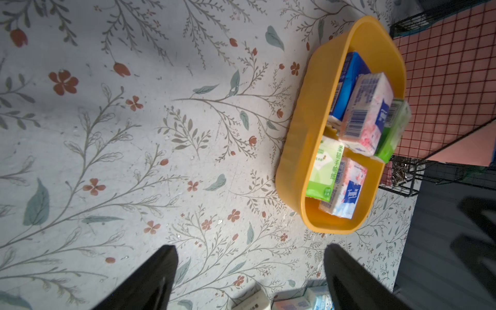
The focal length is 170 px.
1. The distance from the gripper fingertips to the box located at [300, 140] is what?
5.6 inches
